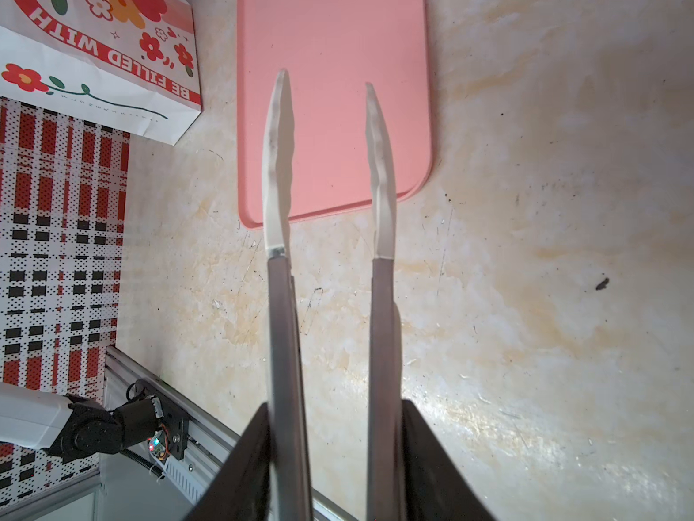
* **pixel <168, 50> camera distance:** 45 cm.
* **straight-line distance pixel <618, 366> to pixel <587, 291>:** 4 cm.
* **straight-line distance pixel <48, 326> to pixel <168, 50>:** 61 cm.
